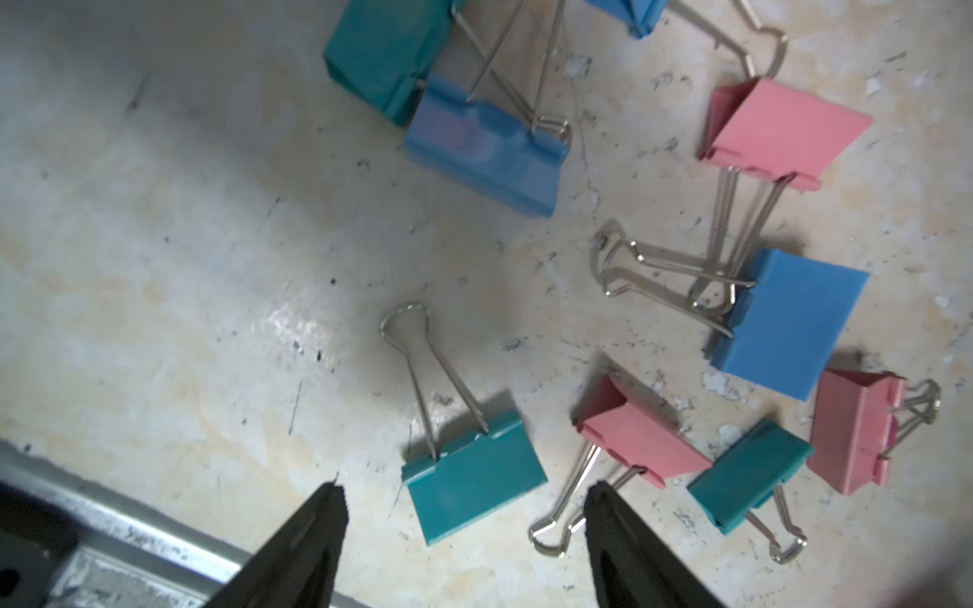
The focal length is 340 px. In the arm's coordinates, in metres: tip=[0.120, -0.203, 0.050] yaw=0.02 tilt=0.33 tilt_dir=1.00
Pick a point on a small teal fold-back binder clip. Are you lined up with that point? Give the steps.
Small teal fold-back binder clip: pixel (484, 469)
Where the gripper would land: (451, 416)
Error right in the picture ~ 0.011 m
Error up in the picture ~ -0.015 m
Picture right, in the arm's axes = (cos(yaw), sin(yaw)) = (cos(0.02), sin(0.02)) = (1.000, 0.020)
Picture up, in the arm's axes = (-sin(yaw), cos(yaw)) = (-0.020, 1.000)
Move = error right * picture right + error up * picture up = 0.011 * (1.000, 0.020) + (-0.015) * (-0.020, 1.000) = (0.011, -0.015) m
Target = tip + move = (0.120, -0.203) + (0.011, -0.015) = (0.131, -0.218) m
Length of the move = sqrt(0.011**2 + (-0.015)**2) = 0.019 m
Lined up (within 0.02 m)? 0.019 < 0.02, so yes
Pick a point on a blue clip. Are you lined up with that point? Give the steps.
Blue clip: pixel (788, 317)
Where the gripper would land: (451, 416)
Error right in the picture ~ 0.134 m
Error up in the picture ~ 0.036 m
Picture right, in the arm's axes = (cos(yaw), sin(yaw)) = (cos(0.02), sin(0.02)) = (1.000, 0.020)
Picture up, in the arm's axes = (-sin(yaw), cos(yaw)) = (-0.020, 1.000)
Move = error right * picture right + error up * picture up = 0.134 * (1.000, 0.020) + 0.036 * (-0.020, 1.000) = (0.133, 0.039) m
Target = tip + move = (0.120, -0.203) + (0.133, 0.039) = (0.253, -0.164) m
Length of the move = sqrt(0.133**2 + 0.039**2) = 0.139 m
Lined up (within 0.02 m)? 0.139 >= 0.02, so no
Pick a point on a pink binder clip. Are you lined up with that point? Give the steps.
Pink binder clip: pixel (856, 433)
Where the gripper would land: (451, 416)
Error right in the picture ~ 0.181 m
Error up in the picture ~ -0.016 m
Picture right, in the arm's axes = (cos(yaw), sin(yaw)) = (cos(0.02), sin(0.02)) = (1.000, 0.020)
Picture up, in the arm's axes = (-sin(yaw), cos(yaw)) = (-0.020, 1.000)
Move = error right * picture right + error up * picture up = 0.181 * (1.000, 0.020) + (-0.016) * (-0.020, 1.000) = (0.181, -0.012) m
Target = tip + move = (0.120, -0.203) + (0.181, -0.012) = (0.301, -0.215) m
Length of the move = sqrt(0.181**2 + (-0.012)**2) = 0.181 m
Lined up (within 0.02 m)? 0.181 >= 0.02, so no
